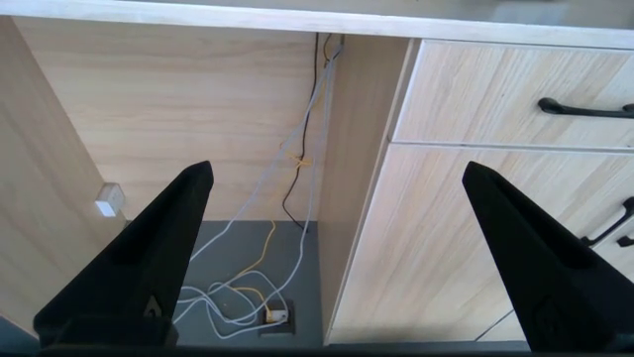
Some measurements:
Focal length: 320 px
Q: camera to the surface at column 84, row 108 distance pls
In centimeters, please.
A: Maybe 90.4 cm.
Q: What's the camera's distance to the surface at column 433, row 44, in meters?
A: Somewhere near 0.307 m.
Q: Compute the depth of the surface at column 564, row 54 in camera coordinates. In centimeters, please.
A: That's 32.0 cm.
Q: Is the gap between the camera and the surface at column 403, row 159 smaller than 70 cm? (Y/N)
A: Y
